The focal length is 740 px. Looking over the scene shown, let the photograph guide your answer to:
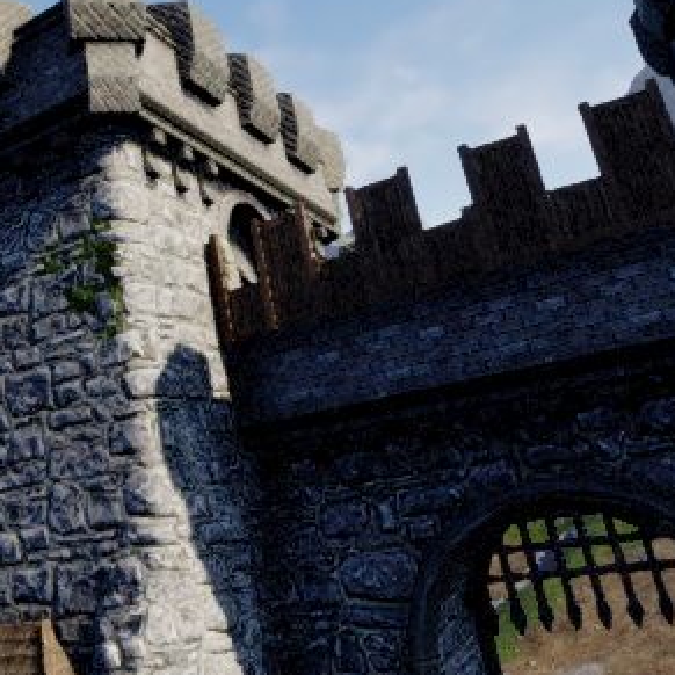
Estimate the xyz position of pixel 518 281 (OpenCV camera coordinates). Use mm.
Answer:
(2788, -966, 12600)

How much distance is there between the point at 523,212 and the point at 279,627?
8.32 m

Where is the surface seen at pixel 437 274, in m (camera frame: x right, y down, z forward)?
(1.57, -1.11, 12.82)

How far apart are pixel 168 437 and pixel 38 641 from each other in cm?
380

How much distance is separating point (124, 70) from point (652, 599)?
2879 cm

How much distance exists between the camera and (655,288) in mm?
11911

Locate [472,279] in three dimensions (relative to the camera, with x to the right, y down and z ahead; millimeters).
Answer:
(2123, -1028, 12861)

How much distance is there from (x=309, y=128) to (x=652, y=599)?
2321 cm

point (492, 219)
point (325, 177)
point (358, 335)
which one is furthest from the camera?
point (325, 177)

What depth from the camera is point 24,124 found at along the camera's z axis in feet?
41.5

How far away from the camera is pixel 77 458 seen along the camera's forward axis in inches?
473

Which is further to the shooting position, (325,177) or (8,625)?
(325,177)

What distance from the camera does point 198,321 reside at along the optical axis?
13.7 metres

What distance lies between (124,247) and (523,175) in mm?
6668

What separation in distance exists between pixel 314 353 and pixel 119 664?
19.5ft

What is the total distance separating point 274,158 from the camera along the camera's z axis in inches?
715

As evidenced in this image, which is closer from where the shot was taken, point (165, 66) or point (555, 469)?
point (555, 469)

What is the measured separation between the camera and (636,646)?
29161mm

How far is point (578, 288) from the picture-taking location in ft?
40.3

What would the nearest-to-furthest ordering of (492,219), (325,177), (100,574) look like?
(100,574), (492,219), (325,177)

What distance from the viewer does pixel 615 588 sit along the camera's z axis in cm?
3416

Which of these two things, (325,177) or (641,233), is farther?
(325,177)

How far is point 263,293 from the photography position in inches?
547
